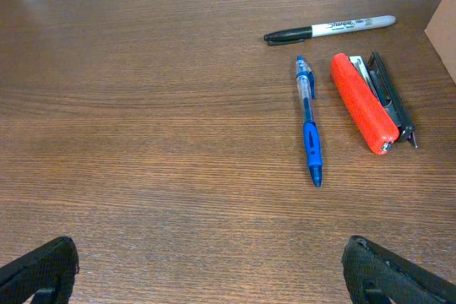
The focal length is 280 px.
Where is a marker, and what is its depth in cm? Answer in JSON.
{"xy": [294, 35], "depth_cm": 29.6}
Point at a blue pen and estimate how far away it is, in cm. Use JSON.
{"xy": [306, 77], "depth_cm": 25.9}
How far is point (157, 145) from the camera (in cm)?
25.5
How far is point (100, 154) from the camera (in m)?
0.26
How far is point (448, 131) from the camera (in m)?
0.22
